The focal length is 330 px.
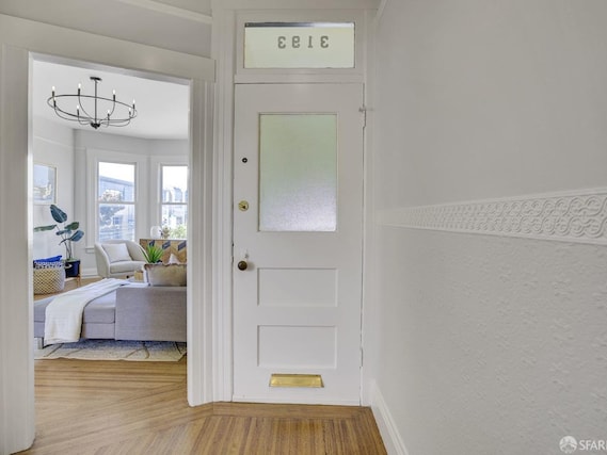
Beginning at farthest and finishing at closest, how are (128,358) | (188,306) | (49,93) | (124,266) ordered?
(124,266)
(49,93)
(128,358)
(188,306)

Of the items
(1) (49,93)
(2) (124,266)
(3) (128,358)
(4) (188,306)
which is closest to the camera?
(4) (188,306)

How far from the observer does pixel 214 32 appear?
1995mm

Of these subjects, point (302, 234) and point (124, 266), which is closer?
point (302, 234)

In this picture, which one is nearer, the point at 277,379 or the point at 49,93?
the point at 277,379

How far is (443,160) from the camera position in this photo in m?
1.09

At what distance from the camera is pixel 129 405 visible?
2.01 m

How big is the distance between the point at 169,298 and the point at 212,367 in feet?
2.98

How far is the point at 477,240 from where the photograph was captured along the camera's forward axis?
2.89 ft

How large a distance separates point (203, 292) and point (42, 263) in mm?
4384

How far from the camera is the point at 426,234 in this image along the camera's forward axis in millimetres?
1217

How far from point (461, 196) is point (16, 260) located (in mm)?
1964

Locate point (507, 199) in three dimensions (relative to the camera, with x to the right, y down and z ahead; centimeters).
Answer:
(45, -6, 76)

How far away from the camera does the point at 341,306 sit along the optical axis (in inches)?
80.3

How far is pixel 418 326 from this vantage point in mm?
1295

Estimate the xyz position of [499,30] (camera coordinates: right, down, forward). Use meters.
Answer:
(0.45, -0.45, 0.79)

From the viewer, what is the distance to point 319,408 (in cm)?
201

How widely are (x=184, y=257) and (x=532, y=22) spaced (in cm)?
509

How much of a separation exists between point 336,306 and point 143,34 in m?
1.94

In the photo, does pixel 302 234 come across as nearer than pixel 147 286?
Yes

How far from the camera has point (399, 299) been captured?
1542 mm

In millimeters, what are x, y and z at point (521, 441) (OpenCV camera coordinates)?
(448, 443, 709)

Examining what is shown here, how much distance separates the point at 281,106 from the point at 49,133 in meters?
5.28
